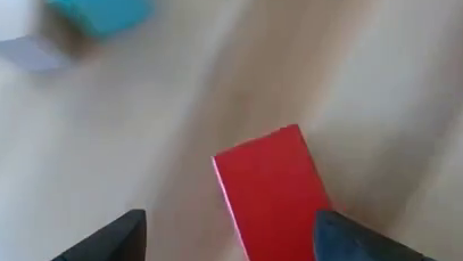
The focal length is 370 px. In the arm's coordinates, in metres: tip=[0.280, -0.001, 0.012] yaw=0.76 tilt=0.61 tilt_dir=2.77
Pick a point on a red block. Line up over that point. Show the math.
Red block: pixel (270, 179)
Spot straight below the gripper: (239, 228)
Offset right in the picture ≈ 0.010 m
Offset up in the picture ≈ 0.016 m
Picture right, in the arm's axes = (cos(yaw), sin(yaw)) = (cos(0.76), sin(0.76)) = (0.725, 0.689)
Picture up, in the arm's axes = (-sin(yaw), cos(yaw)) = (-0.689, 0.725)
Move = offset right × picture right + offset up × picture up = 0.010 × (0.725, 0.689) + 0.016 × (-0.689, 0.725) = (-0.004, 0.018) m
Target = tip + move = (0.280, -0.001) + (-0.004, 0.018) = (0.276, 0.017) m
Length of the move = √((-0.004)² + 0.018²) = 0.018 m
Lined up to begin with (within 0.02 m)? 0.018 < 0.02, so yes
